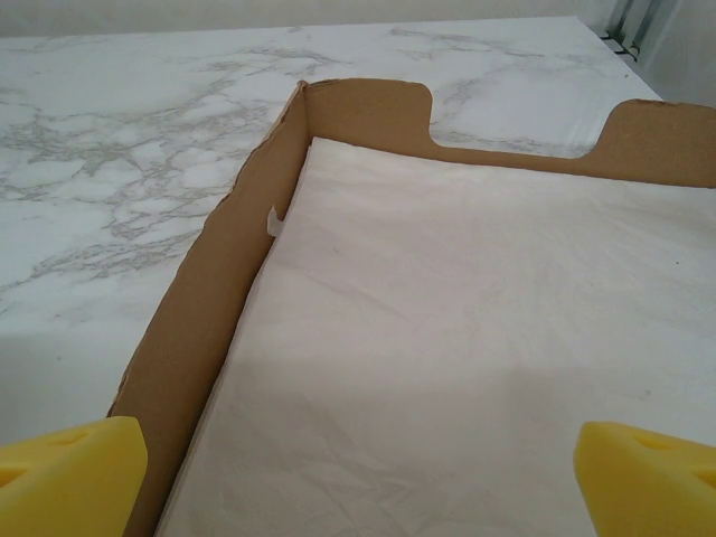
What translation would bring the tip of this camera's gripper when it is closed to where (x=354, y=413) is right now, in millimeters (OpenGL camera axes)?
(-2, -9, -49)

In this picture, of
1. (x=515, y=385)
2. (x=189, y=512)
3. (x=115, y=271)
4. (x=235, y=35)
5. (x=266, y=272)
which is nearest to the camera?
(x=189, y=512)

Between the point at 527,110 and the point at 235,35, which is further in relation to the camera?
the point at 235,35

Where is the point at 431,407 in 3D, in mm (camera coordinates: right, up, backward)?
(24, -44, -143)

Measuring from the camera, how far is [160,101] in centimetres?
29.8

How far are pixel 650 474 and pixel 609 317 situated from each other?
0.350ft

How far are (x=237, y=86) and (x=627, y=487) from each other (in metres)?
0.32

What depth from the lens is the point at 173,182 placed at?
243mm

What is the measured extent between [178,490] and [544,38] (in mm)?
407

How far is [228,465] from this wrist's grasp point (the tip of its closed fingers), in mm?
59

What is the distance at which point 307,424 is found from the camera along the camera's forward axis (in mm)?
139

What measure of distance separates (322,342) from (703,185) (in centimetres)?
19.8

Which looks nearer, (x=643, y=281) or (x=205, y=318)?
(x=205, y=318)

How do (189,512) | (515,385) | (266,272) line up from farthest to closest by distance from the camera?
(266,272) → (515,385) → (189,512)

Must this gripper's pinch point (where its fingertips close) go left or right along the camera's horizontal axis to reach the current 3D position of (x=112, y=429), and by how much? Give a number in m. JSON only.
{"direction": "left", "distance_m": 0.048}

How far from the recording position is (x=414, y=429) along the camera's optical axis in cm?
13.9

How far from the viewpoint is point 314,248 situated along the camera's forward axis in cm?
18.4

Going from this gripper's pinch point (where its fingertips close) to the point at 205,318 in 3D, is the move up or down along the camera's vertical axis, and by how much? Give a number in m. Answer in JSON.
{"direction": "up", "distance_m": 0.021}

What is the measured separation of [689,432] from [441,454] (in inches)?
3.13

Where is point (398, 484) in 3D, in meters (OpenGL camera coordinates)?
(0.012, -0.063, -0.129)

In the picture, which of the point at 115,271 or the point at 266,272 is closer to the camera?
the point at 266,272

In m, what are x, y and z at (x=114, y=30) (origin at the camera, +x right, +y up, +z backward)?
(-0.214, 0.212, -0.383)

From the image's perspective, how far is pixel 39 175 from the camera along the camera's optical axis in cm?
24.8

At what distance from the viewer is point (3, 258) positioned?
0.21 metres

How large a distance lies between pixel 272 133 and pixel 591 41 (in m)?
0.32

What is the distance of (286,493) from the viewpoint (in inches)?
5.00

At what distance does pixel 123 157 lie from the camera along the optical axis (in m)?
0.26
